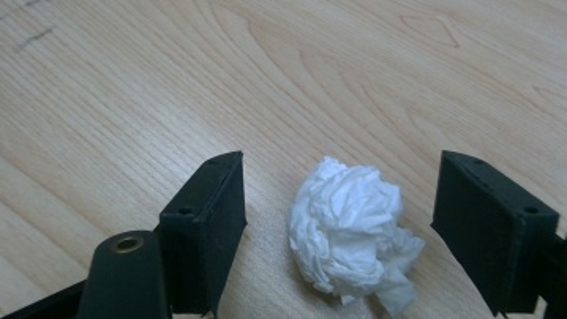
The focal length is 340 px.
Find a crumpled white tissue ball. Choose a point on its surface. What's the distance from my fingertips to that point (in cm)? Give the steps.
Where the fingertips would meet: pixel (338, 179), depth ≈ 11.2 cm
Crumpled white tissue ball: pixel (349, 232), depth ≈ 8.5 cm
Ahead = object depth − fingertip depth = 8.5 − 11.2 = -2.7 cm
Right of the fingertips ≈ 0.1 cm
Down from the fingertips ≈ 1.1 cm
Distance = √(ahead² + right² + down²) = √((-2.7)² + 0.1² + 1.1²) = 2.9 cm
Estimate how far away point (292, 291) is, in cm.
10.4
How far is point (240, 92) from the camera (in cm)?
13.9
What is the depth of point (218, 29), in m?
0.15
